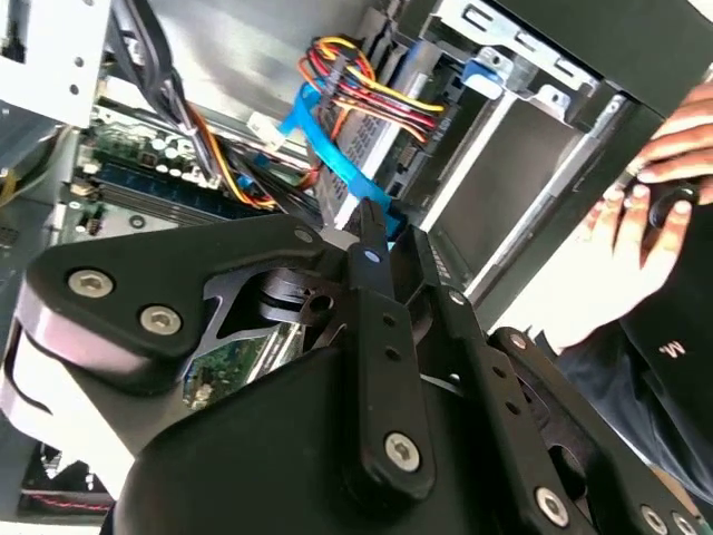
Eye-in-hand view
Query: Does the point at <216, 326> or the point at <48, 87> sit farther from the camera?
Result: The point at <48, 87>.
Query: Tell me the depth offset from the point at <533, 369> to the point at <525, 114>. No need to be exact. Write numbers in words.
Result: One hundred fifty-six millimetres.
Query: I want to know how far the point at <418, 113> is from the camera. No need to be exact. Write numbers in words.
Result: One hundred eighty-six millimetres.
